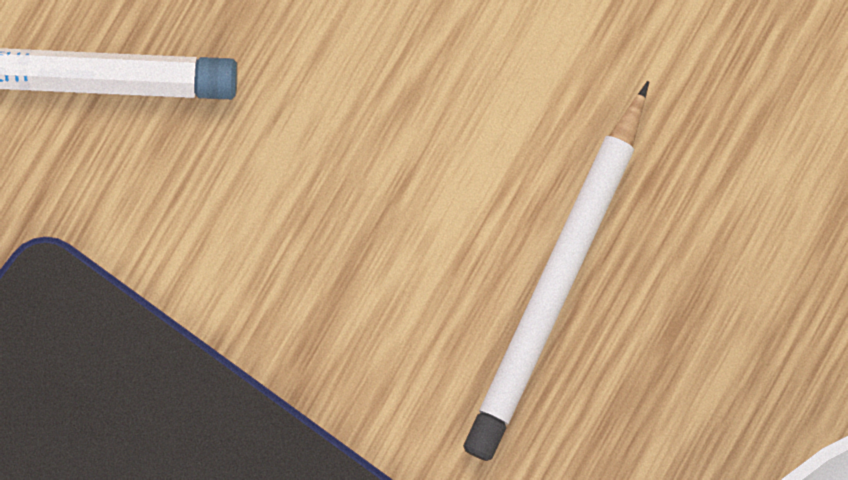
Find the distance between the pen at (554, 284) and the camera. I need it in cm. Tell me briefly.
I'd estimate 89.3 cm.

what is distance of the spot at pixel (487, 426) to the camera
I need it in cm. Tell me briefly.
The camera is 88.6 cm from the spot at pixel (487, 426).

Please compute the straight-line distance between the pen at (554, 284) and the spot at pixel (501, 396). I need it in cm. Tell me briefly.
3.2 cm or so.

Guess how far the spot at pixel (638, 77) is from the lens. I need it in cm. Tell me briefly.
It's roughly 91.2 cm from the lens.

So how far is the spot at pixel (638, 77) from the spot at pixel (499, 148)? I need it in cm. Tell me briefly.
About 4.2 cm.

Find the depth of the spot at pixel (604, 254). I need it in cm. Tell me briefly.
90.3 cm.

